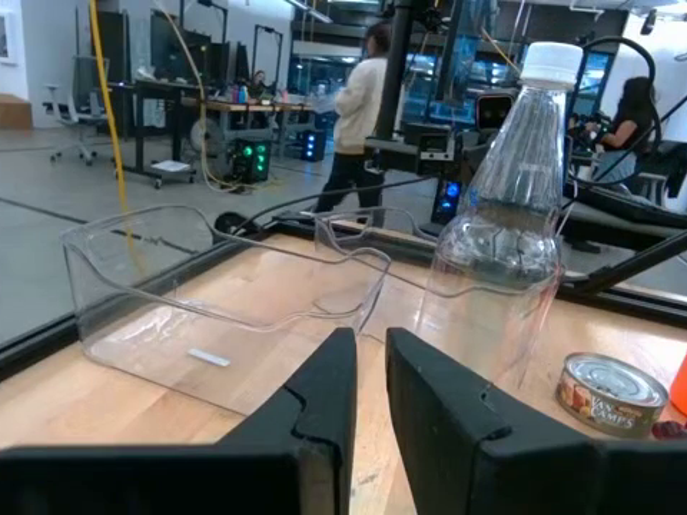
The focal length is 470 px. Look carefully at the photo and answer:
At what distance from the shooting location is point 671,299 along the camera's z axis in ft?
2.46

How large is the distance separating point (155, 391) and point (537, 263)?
0.986ft

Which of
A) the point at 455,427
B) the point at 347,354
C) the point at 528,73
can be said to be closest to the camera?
the point at 455,427

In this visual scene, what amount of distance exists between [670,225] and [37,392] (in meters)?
1.19

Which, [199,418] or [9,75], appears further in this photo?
[9,75]

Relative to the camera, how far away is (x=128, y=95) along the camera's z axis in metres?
4.64

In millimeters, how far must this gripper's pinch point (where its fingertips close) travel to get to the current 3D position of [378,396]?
318

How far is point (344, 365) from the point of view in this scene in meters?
0.08

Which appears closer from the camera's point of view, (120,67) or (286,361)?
(286,361)

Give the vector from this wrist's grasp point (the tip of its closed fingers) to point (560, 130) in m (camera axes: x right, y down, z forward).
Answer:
(0.129, -0.099, 0.183)

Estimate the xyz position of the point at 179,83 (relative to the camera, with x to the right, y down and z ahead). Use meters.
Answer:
(-1.587, -1.680, 4.420)

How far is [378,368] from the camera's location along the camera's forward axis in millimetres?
454

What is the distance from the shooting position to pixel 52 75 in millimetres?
5502

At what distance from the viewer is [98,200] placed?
3.80 metres

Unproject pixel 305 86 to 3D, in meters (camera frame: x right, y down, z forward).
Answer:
(-0.444, -1.974, 5.355)

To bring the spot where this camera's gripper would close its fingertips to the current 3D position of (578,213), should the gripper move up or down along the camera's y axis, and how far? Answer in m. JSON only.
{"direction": "up", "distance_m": 0.122}

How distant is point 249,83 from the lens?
497.2 cm

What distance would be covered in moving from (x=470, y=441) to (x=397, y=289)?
594 millimetres

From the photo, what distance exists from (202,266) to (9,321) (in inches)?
74.13

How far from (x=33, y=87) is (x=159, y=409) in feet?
21.75

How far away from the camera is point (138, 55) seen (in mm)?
4776

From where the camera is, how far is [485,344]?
1.034 ft

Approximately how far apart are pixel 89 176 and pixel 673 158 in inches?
225.14

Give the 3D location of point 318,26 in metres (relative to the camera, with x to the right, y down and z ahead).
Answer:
(-0.293, -2.651, 5.318)

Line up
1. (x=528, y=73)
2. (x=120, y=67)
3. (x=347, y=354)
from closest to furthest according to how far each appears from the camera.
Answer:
(x=347, y=354), (x=528, y=73), (x=120, y=67)

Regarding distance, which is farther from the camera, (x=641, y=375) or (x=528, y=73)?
(x=641, y=375)

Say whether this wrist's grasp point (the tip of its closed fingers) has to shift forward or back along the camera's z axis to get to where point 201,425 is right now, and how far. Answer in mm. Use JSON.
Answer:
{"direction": "forward", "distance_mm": 227}
